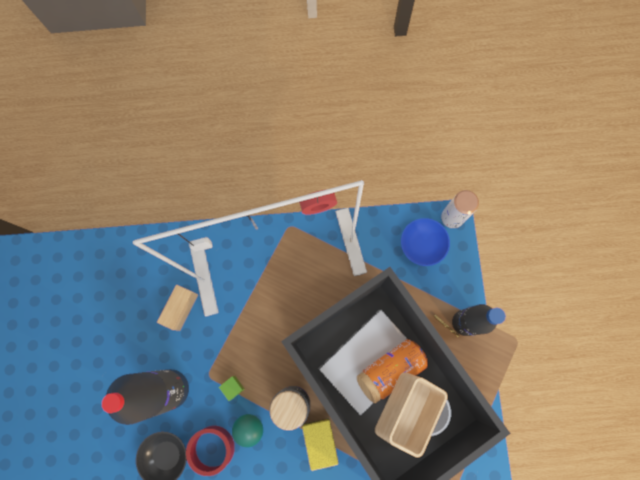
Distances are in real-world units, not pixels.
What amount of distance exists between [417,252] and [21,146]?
1700 millimetres

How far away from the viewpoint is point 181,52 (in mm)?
2118

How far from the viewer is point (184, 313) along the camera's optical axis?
1.148m

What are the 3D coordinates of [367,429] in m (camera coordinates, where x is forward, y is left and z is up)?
(1.114, -0.103, -0.411)

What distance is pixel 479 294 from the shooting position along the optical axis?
117.4 centimetres

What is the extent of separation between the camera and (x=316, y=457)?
1080mm

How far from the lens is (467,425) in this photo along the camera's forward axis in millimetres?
1111

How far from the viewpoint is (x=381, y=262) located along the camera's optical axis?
47.03 inches

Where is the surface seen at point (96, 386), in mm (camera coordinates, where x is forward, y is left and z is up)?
(1149, 500, -328)

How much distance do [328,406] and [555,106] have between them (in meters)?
1.638

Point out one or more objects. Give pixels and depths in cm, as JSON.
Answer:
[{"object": "bowl", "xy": [425, 242], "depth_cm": 119.8}]

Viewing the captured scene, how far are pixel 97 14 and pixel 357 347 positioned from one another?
5.829 ft

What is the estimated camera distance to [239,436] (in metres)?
1.060

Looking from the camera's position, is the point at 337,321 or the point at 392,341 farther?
the point at 337,321

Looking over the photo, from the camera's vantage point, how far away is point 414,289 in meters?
1.179

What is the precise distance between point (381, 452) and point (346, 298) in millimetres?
364

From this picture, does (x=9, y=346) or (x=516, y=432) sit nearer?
(x=9, y=346)

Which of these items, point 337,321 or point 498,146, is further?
point 498,146
